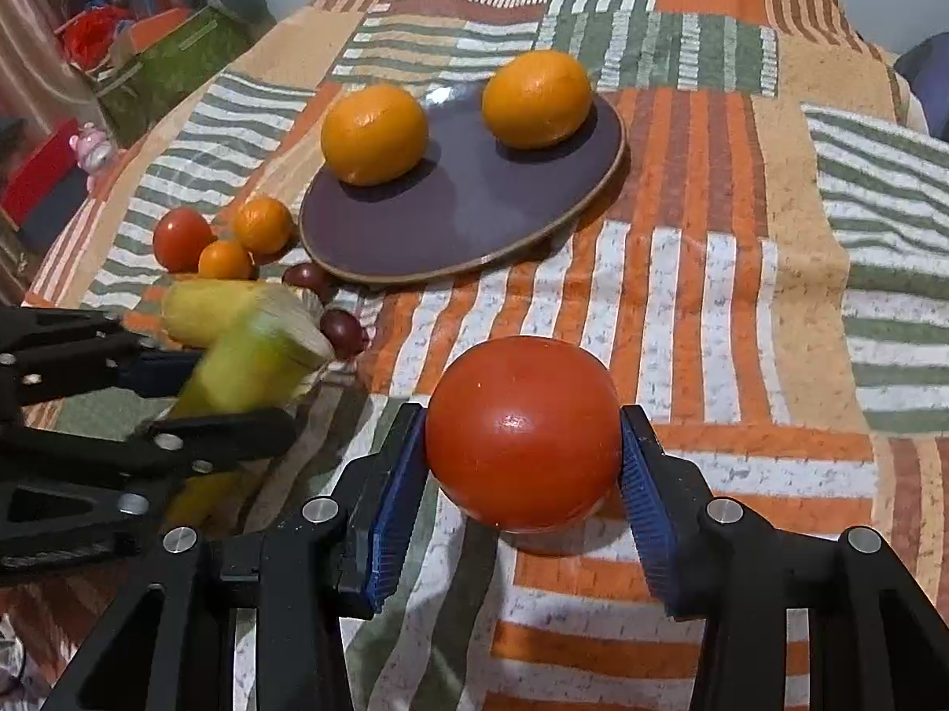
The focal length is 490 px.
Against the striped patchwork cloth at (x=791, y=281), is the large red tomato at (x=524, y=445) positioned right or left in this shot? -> left
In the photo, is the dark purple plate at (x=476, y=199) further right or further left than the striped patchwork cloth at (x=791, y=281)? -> left
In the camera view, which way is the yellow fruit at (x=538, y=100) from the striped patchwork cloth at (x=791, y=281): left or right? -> left
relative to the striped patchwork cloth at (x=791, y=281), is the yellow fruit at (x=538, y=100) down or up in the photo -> up
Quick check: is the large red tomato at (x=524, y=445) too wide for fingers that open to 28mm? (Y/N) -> Y
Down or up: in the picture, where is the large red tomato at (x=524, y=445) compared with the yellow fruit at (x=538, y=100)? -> down
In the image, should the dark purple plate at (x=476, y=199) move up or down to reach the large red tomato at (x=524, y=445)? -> down
